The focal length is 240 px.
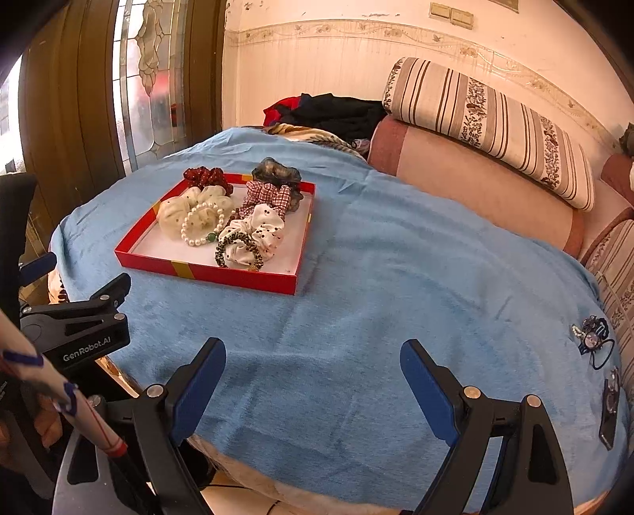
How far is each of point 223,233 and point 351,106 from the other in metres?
0.726

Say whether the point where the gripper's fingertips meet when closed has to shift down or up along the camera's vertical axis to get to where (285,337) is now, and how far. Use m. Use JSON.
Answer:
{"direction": "down", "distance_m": 0.026}

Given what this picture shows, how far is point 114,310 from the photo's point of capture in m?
0.120

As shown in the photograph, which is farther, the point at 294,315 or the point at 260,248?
the point at 260,248

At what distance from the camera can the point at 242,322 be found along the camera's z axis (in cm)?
24.0

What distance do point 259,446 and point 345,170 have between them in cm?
62.5

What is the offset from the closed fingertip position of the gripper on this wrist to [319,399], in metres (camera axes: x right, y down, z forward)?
(0.005, 0.072, 0.061)

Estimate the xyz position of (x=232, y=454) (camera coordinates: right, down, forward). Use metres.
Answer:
(-0.066, 0.149, 0.151)

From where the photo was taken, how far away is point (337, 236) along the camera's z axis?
37.4 cm

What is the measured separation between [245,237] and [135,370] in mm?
202

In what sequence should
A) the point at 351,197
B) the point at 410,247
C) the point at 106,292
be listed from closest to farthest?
the point at 106,292 < the point at 410,247 < the point at 351,197

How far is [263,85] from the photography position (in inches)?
36.35

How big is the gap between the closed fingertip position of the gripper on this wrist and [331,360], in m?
0.099

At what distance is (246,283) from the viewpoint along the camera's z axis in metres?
0.270

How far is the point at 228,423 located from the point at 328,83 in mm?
1133

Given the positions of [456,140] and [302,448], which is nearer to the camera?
[302,448]

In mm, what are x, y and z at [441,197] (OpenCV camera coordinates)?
(372, -221, 607)

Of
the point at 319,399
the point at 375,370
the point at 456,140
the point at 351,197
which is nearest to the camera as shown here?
the point at 319,399

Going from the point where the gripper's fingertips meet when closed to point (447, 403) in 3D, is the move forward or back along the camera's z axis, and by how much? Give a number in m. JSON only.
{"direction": "back", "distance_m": 0.064}

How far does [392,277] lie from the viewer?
0.319m

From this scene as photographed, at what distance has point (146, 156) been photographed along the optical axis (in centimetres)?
79.7

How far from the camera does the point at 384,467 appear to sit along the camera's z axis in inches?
5.71

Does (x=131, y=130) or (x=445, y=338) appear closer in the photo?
(x=445, y=338)

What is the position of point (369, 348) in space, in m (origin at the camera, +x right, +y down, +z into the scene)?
(0.057, 0.075, 0.231)

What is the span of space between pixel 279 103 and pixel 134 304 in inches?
39.13

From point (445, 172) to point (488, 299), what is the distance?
17.09 inches

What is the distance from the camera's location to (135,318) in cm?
22.1
